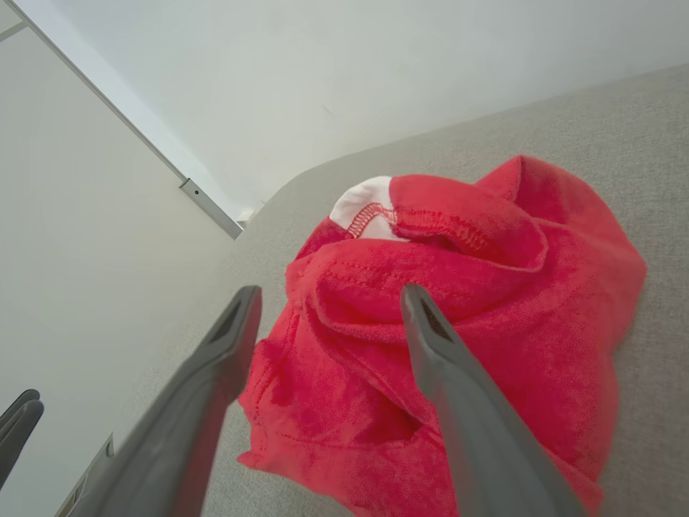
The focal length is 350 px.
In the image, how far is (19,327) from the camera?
68.6 centimetres

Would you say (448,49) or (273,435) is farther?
(448,49)

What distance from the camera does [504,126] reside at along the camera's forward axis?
0.288 meters

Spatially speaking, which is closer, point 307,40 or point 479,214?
point 479,214

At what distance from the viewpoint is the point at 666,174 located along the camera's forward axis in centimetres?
16.8

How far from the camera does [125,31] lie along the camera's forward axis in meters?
0.764

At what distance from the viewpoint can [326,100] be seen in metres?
0.626

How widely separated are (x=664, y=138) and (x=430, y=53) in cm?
36.5

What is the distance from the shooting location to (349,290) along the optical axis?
12.9cm

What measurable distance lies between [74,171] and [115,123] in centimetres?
15.5

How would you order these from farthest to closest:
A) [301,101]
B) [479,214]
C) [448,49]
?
[301,101] > [448,49] > [479,214]

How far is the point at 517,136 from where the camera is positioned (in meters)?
0.264

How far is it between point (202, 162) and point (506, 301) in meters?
1.006

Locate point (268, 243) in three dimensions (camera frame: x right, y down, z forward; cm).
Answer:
(-8.9, -1.7, 41.1)

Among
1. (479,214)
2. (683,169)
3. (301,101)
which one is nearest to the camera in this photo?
(479,214)

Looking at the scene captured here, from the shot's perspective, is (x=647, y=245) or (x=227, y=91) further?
(x=227, y=91)

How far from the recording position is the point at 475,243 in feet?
0.404

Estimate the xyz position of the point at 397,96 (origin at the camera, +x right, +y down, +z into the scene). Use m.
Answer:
(0.080, -0.242, 0.552)

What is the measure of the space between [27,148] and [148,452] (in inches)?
37.37

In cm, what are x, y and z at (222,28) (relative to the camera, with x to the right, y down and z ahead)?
(-20.9, -39.2, 62.8)

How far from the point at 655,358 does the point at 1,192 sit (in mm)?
992

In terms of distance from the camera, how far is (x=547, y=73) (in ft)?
1.401

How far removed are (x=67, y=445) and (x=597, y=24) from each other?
1.111m
